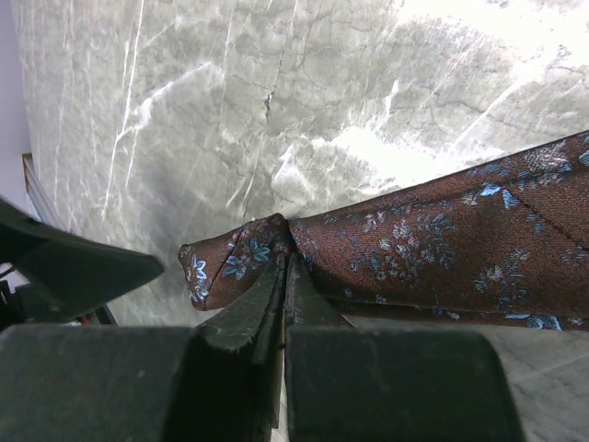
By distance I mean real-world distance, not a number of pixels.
spatial distance the point at (x=389, y=275) to the point at (x=493, y=14):
7.4 centimetres
camera-nearest of the point at (x=198, y=142) and the point at (x=155, y=231):
the point at (x=198, y=142)
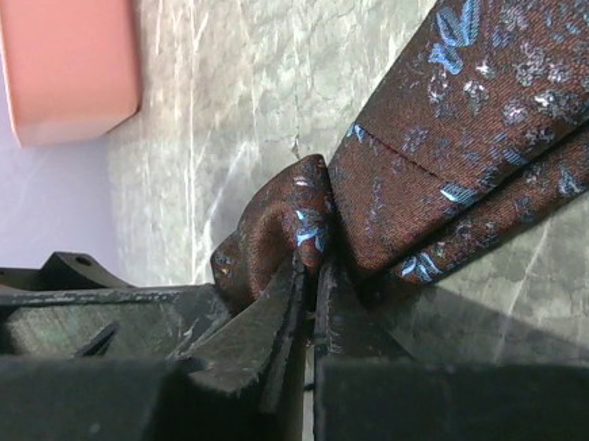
spatial distance the point at (x=409, y=328) to the point at (x=484, y=87):
6.7 centimetres
camera-nearest of the point at (x=484, y=87) and the point at (x=409, y=328):
the point at (x=484, y=87)
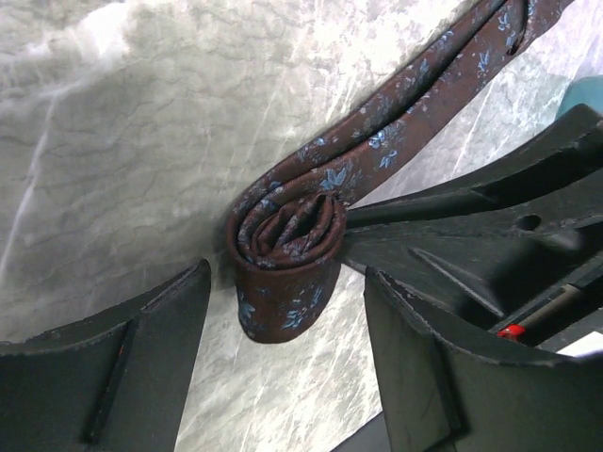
spatial distance the point at (x=277, y=116) to the point at (x=344, y=127):
3.8 centimetres
camera-nearest of the point at (x=442, y=69) and the point at (x=64, y=427):
the point at (x=64, y=427)
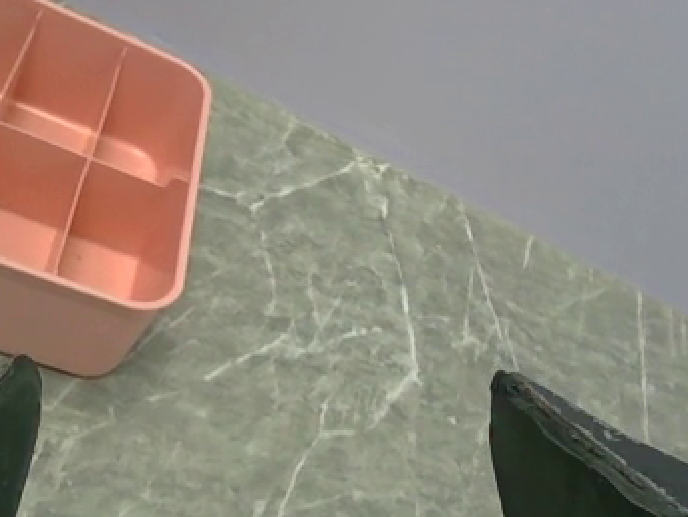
spatial distance the point at (x=672, y=304) to the point at (x=55, y=459):
72.9 centimetres
camera-nearest of the point at (x=632, y=155) and the point at (x=55, y=459):
the point at (x=55, y=459)
